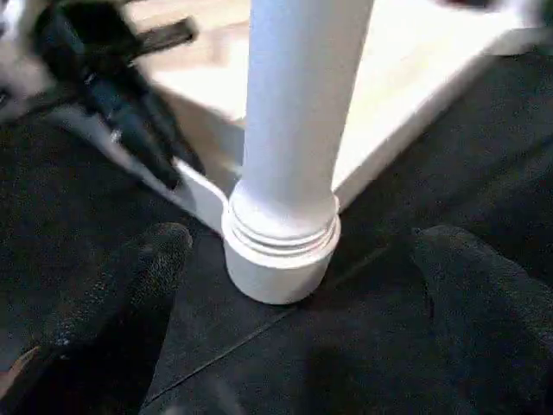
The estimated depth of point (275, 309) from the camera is 18.8 centimetres.
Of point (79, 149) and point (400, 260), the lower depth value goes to point (400, 260).
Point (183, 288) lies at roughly 19.4 centimetres from the camera.
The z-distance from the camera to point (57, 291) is 18.8 centimetres.
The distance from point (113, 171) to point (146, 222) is 6.5 centimetres.
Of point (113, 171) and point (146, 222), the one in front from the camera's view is point (146, 222).
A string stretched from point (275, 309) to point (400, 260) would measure 8.6 centimetres.
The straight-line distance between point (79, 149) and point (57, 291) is 14.0 centimetres.
